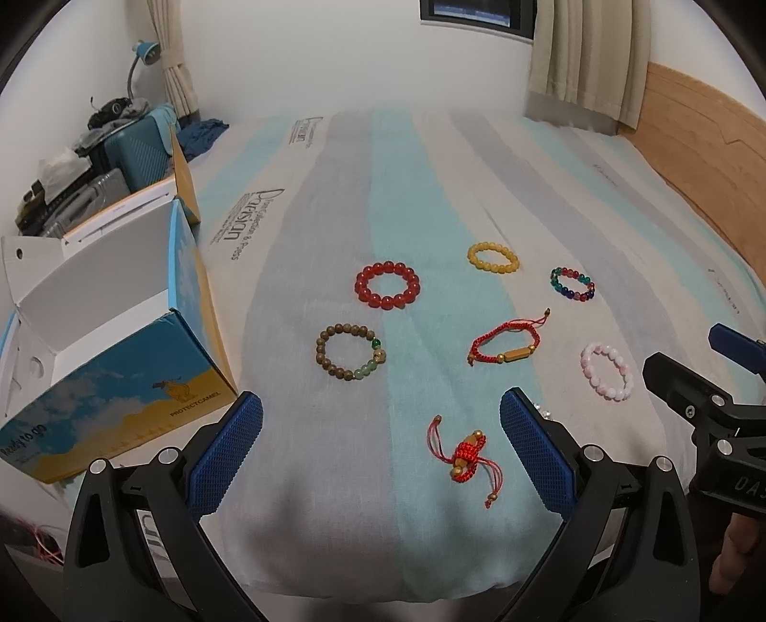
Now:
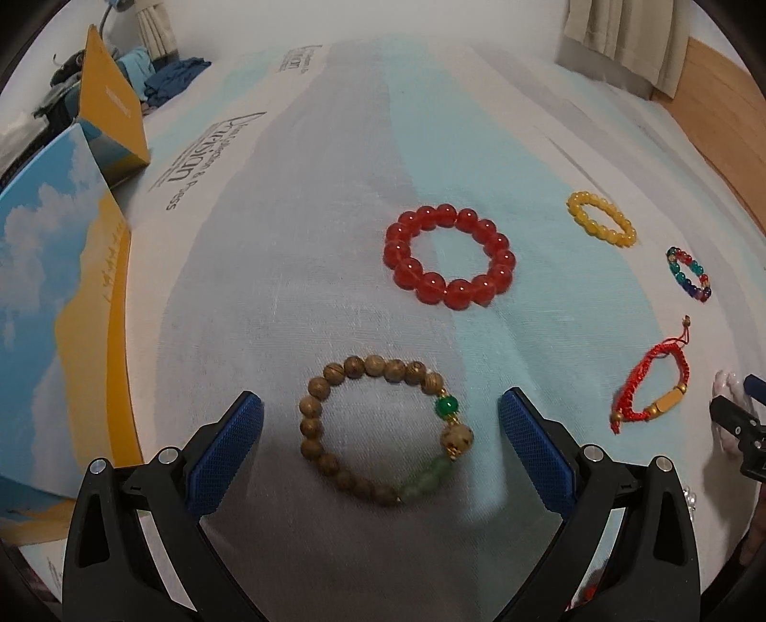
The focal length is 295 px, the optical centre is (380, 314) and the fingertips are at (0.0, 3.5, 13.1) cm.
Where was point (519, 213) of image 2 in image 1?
[432, 264]
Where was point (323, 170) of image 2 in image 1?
[327, 243]
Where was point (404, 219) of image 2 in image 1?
[365, 270]
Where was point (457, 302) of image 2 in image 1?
[387, 307]
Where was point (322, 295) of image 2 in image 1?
[326, 305]
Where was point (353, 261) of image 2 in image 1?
[340, 290]
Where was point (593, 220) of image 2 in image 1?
[481, 261]
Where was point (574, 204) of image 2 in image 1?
[471, 252]
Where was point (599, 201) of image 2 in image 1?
[496, 246]
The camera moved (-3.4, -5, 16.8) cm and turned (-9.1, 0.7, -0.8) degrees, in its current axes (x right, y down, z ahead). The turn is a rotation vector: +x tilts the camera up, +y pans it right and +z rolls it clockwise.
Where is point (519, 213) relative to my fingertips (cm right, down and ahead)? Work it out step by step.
In image 1: (432, 264)
Lens distortion: too large to triangulate
Depth ≈ 17.8 cm
Right of the camera ≈ 9.5 cm
Down from the camera ≈ -6.9 cm
From the fingertips = (right, down, depth) − fingertips = (9.5, -6.9, 17.8) − (0.0, 3.5, 13.1) = (9.5, -10.4, 4.7) cm
Would closing now pinch that exact spot? no
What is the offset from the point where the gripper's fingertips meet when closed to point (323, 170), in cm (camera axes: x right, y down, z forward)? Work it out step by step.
In image 1: (327, 243)
Lens distortion: too large to triangulate
Depth ≈ 20.8 cm
Right of the camera ≈ -4.4 cm
Down from the camera ≈ -11.3 cm
From the fingertips = (right, down, depth) − fingertips = (-4.4, -11.3, 20.8) − (0.0, 3.5, 13.1) = (-4.4, -14.8, 7.7) cm
Would closing now pinch that exact spot? no
